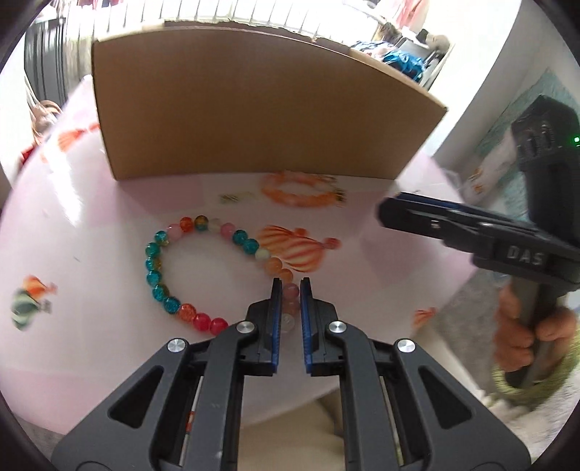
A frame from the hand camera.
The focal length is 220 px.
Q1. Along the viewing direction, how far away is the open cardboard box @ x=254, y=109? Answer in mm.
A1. 136 mm

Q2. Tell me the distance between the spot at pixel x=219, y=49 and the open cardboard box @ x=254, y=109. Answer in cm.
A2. 5.1 cm

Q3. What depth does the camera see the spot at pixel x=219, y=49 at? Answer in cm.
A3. 9.3 cm

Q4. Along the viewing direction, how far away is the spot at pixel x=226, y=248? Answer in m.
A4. 0.132 m

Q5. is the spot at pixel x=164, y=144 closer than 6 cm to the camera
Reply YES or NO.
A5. NO

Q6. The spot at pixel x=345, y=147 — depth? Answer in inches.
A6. 7.4 in

